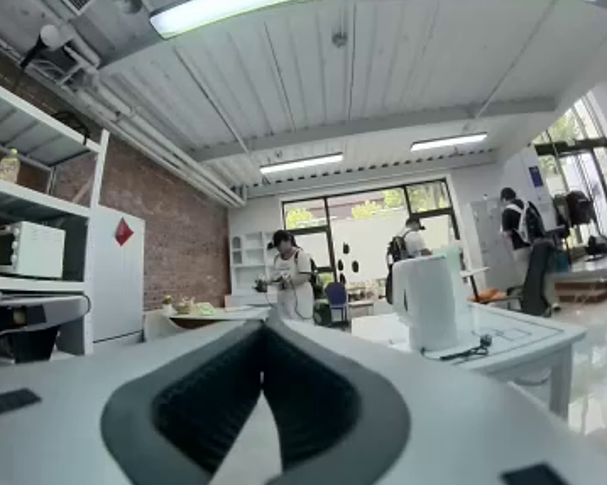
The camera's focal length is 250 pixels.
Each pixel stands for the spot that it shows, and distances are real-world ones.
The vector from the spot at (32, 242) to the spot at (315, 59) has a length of 2.5 m.
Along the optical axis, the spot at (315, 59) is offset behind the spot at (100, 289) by 0.7 m.
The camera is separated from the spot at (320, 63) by 2.0 m.
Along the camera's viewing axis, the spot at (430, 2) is 1.4 m out.
